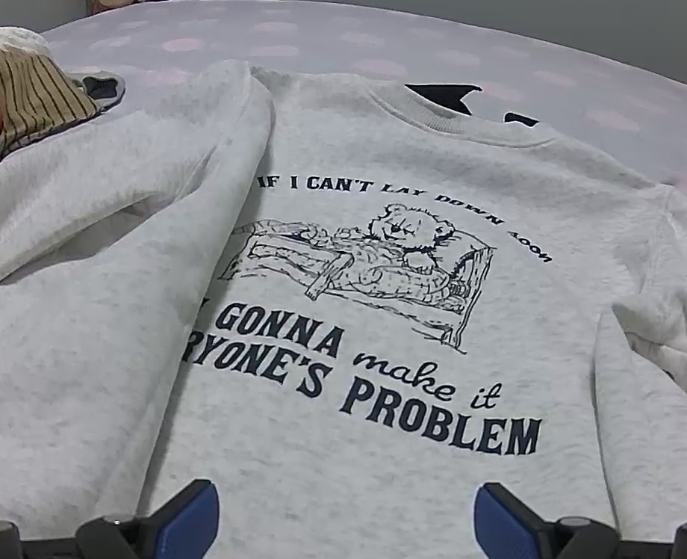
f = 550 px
> What is the Euclidean distance between the surface at (482,107) and the sweatshirt located at (396,319) (cm)? Return JSON.
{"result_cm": 36.2}
> Depth estimate for the surface at (119,445), please. (Unit: cm) Return JSON.
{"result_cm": 17.5}
> Looking at this photo, what's the depth of the sweatshirt located at (396,319) (cm)? Return JSON.
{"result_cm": 27.0}
> what's the real distance the surface at (534,66) to the surface at (233,508)
(Unit: cm) Return JSON.
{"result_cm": 77.7}
